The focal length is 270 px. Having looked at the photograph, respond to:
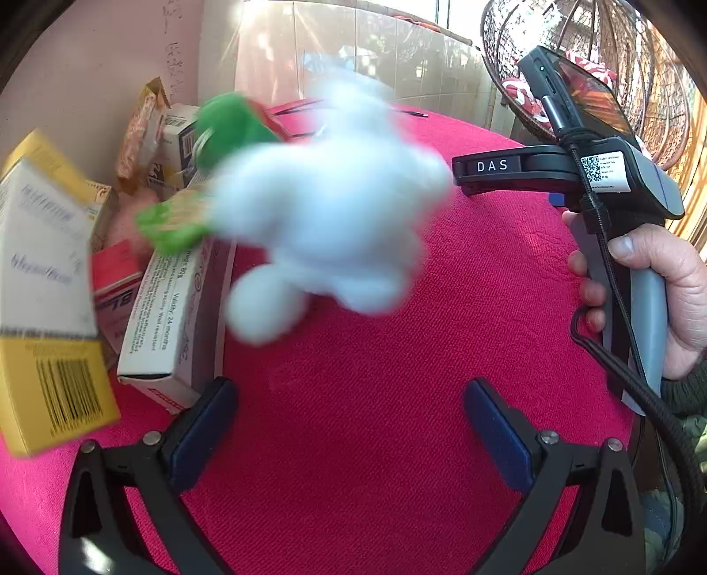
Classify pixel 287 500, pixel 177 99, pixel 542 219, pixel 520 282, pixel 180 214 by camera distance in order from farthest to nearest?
pixel 177 99 → pixel 542 219 → pixel 520 282 → pixel 180 214 → pixel 287 500

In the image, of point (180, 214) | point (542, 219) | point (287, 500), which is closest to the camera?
point (287, 500)

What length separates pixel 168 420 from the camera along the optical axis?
0.323 feet

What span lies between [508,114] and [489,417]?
2070mm

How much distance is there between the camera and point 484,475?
8.6 centimetres

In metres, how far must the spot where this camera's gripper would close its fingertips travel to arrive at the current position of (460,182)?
0.133

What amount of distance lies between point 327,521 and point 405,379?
2.75 inches

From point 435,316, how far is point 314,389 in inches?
2.75

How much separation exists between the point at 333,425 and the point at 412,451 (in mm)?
34

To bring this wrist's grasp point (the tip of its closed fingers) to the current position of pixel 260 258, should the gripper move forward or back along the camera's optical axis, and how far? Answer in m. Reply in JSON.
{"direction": "forward", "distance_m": 0.029}

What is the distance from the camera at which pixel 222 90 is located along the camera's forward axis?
32.1cm

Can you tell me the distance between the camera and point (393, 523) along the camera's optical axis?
0.077 metres

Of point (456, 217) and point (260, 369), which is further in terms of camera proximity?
point (456, 217)

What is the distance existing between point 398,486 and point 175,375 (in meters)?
0.091

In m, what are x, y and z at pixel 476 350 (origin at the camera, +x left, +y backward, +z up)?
(-0.062, -0.123, -0.025)

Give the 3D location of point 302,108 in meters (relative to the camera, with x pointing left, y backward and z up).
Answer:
(0.084, -0.383, 0.331)

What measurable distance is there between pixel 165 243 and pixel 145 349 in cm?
5.1

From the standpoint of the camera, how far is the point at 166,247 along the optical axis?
10.1 centimetres

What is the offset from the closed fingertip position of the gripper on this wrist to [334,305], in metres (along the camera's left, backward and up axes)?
(0.008, -0.008, 0.032)

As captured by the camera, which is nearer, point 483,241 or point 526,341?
point 526,341

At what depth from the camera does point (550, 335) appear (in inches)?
4.95

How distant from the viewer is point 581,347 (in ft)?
0.392

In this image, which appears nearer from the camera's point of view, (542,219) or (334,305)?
(334,305)

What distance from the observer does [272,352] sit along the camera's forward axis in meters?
0.123

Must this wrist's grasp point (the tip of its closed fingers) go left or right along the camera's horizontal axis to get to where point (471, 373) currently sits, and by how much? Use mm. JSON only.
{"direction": "right", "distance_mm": 57}

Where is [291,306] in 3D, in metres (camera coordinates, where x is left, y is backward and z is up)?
(0.026, -0.119, -0.003)

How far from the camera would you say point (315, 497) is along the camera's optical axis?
0.084 meters
